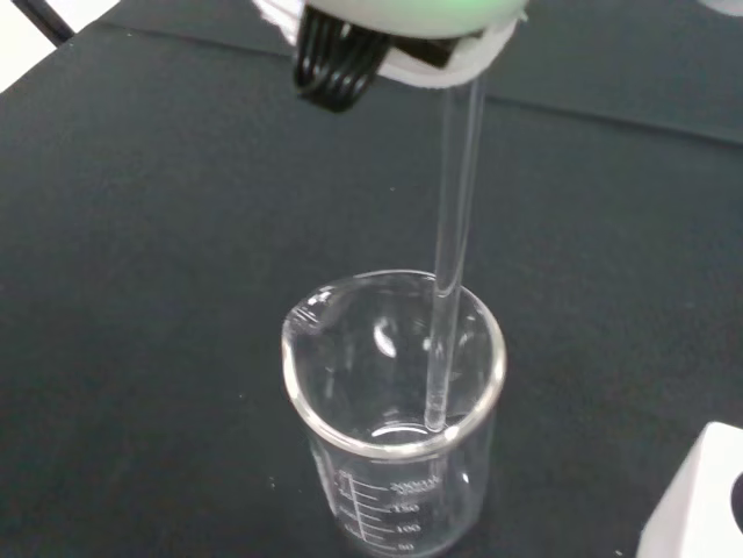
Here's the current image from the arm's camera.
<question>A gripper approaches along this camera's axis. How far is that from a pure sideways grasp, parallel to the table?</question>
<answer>49°</answer>
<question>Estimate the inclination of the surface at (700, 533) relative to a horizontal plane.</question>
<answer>26°</answer>
